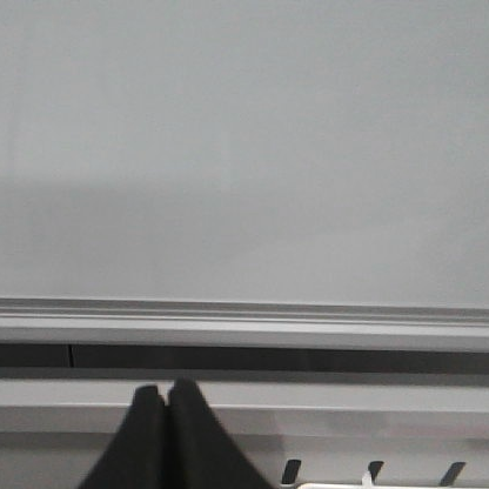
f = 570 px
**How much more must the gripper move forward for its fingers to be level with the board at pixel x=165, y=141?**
4.3 in

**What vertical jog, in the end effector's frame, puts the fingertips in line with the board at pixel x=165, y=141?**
up 1.6 in

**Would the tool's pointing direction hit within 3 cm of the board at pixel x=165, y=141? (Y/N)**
N

